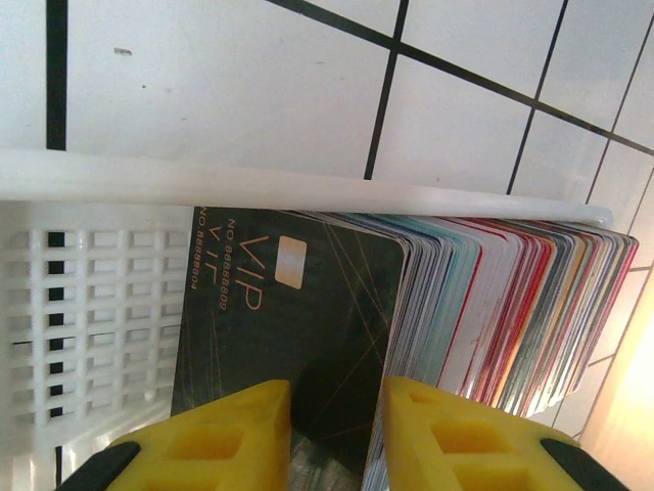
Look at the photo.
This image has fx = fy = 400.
For the spot at (473, 435) versus the spot at (643, 127), closer to the camera is the spot at (473, 435).
For the spot at (588, 283) versus the spot at (628, 101), closer to the camera is the spot at (588, 283).
For the spot at (424, 83) versus the spot at (293, 459), closer to the camera is the spot at (293, 459).
Going straight from the spot at (391, 432) to the spot at (628, 101) covers 28.9 centimeters.
The camera's distance to the spot at (391, 432) comes out to 7.6 centimeters.
